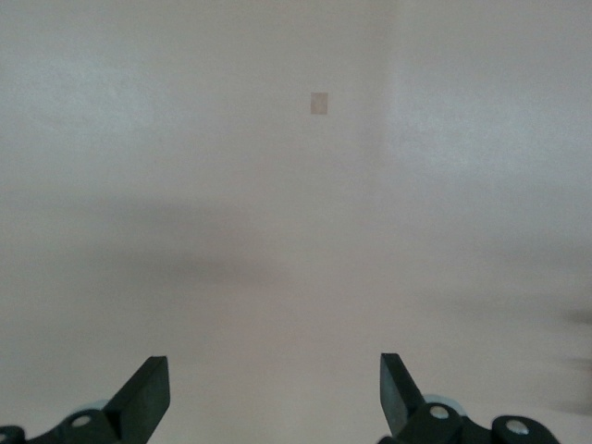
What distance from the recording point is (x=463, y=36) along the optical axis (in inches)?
19.19

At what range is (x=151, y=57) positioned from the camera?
1.650ft

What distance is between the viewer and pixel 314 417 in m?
0.589

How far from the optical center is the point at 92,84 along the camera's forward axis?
511 millimetres

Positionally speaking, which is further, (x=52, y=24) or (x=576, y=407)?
(x=576, y=407)

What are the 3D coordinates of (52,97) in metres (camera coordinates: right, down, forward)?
(-0.358, -0.186, 0.515)

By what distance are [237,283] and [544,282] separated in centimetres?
46.9

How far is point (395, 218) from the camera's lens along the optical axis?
1.743 feet

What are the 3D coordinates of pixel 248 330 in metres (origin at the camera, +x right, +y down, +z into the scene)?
(-0.080, 0.166, 0.567)

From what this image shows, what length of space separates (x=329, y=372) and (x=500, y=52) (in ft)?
1.751

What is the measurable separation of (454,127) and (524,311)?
30.3 centimetres

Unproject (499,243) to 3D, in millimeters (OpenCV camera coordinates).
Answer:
(301, 26, 533)

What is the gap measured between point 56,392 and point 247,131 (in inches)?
21.08

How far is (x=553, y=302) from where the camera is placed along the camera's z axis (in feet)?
1.789

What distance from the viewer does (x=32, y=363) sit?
0.586 metres

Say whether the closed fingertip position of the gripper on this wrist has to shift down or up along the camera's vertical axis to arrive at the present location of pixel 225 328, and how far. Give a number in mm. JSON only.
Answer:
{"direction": "down", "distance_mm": 101}

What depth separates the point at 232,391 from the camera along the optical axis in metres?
0.585

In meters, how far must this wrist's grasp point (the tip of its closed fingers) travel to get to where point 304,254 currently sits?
0.380

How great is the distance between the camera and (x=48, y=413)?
601 millimetres

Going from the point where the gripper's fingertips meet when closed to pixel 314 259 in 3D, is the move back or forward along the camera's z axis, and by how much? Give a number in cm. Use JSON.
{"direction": "forward", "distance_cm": 38.0}

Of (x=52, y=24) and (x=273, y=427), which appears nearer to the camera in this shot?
(x=52, y=24)

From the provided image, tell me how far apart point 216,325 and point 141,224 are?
195mm

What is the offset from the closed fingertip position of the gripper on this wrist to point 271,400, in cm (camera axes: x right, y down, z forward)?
(-3.5, 22.4, 42.2)

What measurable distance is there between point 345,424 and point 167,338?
0.324m
